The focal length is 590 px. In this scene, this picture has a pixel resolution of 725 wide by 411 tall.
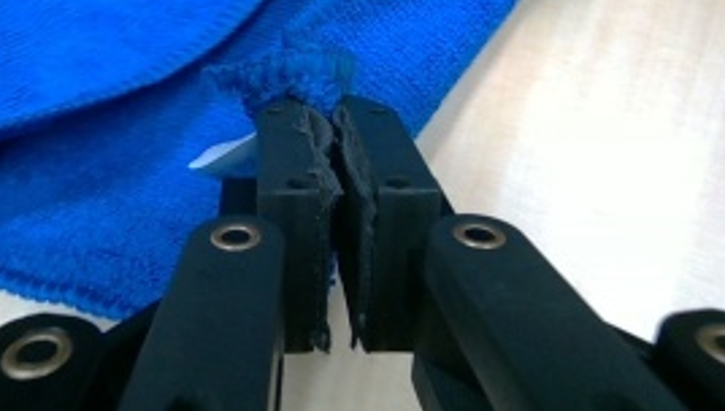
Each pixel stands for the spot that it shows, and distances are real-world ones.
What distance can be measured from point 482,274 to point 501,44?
10.0 centimetres

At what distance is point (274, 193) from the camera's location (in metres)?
0.082

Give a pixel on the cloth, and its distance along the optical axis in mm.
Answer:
(155, 1), 153 mm

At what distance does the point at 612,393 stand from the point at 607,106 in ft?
0.353

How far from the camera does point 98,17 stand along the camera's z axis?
0.490 feet

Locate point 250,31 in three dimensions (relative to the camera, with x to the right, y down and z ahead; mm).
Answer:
(-30, -46, 150)

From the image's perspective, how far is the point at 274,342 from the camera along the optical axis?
6.0 cm

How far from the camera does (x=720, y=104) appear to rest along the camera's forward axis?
0.149 metres

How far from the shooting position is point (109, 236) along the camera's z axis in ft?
0.388

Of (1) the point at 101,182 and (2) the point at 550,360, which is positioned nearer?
(2) the point at 550,360

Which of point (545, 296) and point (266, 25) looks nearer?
point (545, 296)

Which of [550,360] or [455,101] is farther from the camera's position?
[455,101]

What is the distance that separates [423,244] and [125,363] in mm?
41

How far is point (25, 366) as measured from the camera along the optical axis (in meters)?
0.057

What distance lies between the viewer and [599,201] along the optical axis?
141mm

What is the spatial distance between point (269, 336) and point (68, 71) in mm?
107

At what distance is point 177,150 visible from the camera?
0.430 ft

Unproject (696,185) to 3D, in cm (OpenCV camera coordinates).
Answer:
(7.4, -0.5, 14.2)
